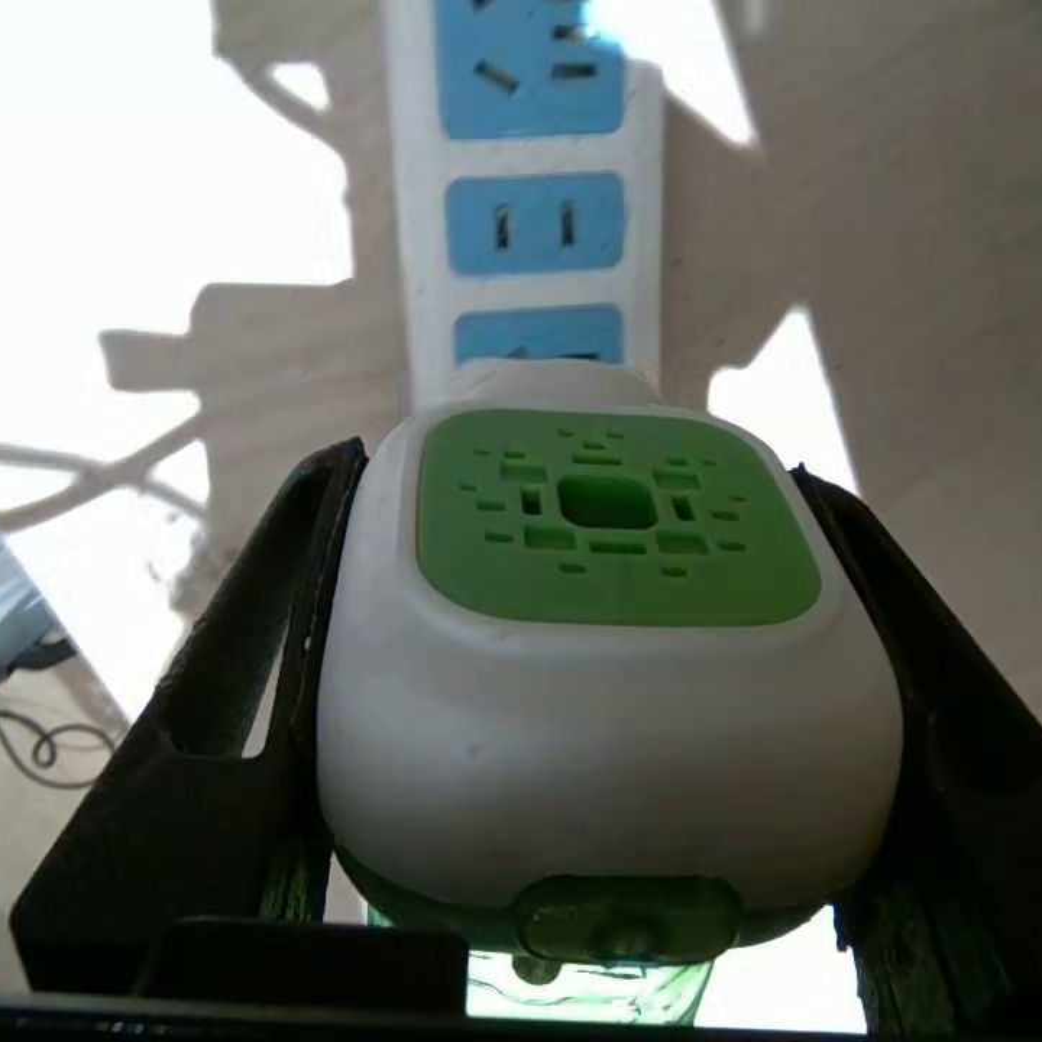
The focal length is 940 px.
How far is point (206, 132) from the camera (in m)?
0.200
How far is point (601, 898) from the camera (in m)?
0.072
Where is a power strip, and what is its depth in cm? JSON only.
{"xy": [526, 106], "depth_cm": 20.0}
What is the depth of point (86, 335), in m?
0.220
